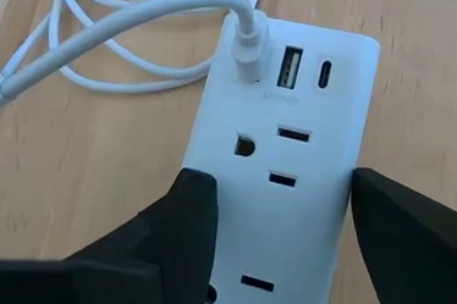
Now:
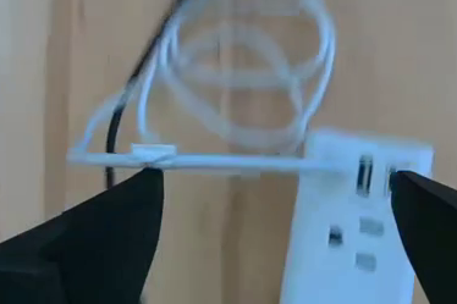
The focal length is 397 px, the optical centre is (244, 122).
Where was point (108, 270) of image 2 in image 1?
on the gripper
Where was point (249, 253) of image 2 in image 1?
hidden
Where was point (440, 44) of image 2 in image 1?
out of view
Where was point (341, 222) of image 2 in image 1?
moved
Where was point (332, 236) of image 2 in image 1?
moved
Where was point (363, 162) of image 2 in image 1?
moved
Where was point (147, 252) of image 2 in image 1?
on the gripper
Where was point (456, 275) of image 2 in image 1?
on the gripper
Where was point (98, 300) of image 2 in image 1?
on the gripper
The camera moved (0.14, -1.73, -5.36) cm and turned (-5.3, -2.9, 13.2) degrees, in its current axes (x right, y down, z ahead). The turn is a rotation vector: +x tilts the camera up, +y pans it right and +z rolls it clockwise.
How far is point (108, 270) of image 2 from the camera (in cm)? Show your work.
Match in image 1: it moves with the camera, so can't triangulate
Depth ≈ 7.3 cm
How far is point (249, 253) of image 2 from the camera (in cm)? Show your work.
Match in image 1: hidden, so can't triangulate
Depth ≈ 19.9 cm
